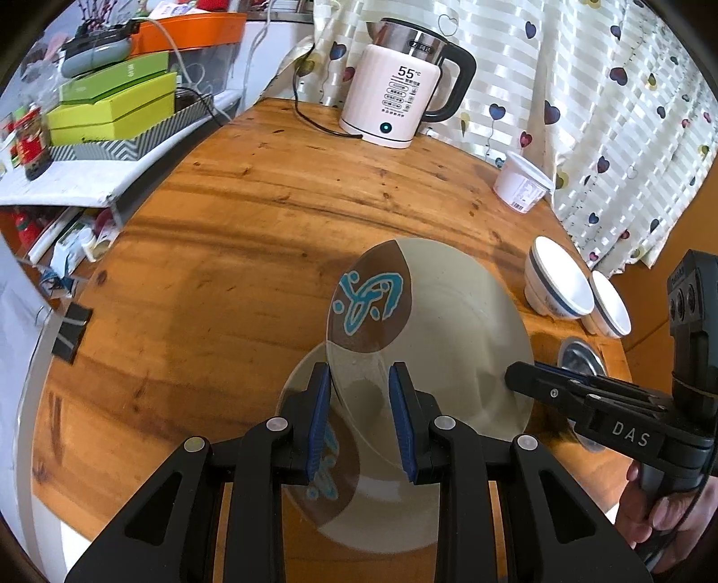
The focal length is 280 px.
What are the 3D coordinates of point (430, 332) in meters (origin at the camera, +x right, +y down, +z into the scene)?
(0.044, 0.019, 0.160)

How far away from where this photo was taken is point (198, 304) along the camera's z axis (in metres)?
0.182

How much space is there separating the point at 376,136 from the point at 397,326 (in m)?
0.397

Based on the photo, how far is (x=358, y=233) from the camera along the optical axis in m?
0.272

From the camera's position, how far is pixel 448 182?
16.37 inches

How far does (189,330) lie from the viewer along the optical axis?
17.0 centimetres

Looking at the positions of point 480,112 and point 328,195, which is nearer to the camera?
point 328,195

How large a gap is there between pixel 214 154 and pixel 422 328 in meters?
0.337

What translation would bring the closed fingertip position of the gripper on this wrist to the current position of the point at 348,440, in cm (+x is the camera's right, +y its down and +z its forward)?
(-0.4, 4.8, 1.8)

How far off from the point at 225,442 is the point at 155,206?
267 mm

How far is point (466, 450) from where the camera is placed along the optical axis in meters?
0.063

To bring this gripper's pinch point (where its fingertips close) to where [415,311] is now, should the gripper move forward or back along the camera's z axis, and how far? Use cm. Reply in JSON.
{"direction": "forward", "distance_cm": 3.1}

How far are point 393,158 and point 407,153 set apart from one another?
0.057 meters

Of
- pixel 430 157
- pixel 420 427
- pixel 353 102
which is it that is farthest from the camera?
pixel 430 157

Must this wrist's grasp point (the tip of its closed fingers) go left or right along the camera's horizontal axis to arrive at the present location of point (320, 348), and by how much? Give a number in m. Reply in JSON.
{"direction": "left", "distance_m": 0.021}

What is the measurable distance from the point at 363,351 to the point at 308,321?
7.8 centimetres

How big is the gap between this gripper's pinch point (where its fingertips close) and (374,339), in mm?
20

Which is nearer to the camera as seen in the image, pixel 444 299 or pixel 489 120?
pixel 444 299

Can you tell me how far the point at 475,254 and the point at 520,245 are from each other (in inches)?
5.20

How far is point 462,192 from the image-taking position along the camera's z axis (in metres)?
0.412

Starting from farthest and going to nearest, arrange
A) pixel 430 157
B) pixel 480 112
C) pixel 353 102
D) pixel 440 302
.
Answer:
pixel 480 112 → pixel 430 157 → pixel 353 102 → pixel 440 302

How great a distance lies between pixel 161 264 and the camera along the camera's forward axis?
0.189 metres

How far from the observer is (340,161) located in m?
0.353

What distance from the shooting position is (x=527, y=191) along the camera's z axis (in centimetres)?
40.6

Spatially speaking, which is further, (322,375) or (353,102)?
(353,102)

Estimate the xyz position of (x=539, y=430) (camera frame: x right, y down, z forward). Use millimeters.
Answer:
(174, 123, 198)

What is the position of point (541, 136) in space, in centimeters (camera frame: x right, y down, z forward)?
(48.5, -43.1, 50.6)
